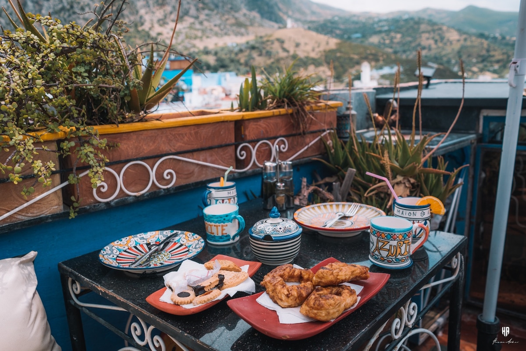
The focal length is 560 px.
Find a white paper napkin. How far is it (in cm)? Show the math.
Location: (294, 311)
Endpoints: (257, 302), (360, 297)
Size in pixels = √((360 - 257)² + (302 - 297)²) = 103 px
True size ≈ 17.6 cm
Distance = focal length · true size / size in pixels = 560 · 17.6 / 103 = 95.7 cm
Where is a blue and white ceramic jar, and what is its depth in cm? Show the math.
Location: (275, 239)
Endpoints: (267, 264), (282, 217)
Size in pixels = √((282 - 267)² + (264 - 217)²) = 49 px
True size ≈ 10.3 cm
Distance = focal length · true size / size in pixels = 560 · 10.3 / 49 = 117.7 cm
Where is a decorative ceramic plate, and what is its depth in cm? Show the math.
Location: (299, 330)
Endpoints: (247, 322), (387, 279)
Size in pixels = √((387 - 247)² + (322 - 279)²) = 146 px
True size ≈ 25.0 cm
Distance = focal length · true size / size in pixels = 560 · 25.0 / 146 = 95.9 cm
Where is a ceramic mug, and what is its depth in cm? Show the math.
Location: (394, 241)
Endpoints: (368, 255), (425, 226)
Size in pixels = √((425 - 368)² + (255 - 226)²) = 64 px
True size ≈ 13.1 cm
Distance = focal length · true size / size in pixels = 560 · 13.1 / 64 = 114.6 cm
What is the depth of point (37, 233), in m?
1.285
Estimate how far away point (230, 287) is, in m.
1.044
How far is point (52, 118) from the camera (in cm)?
124.5
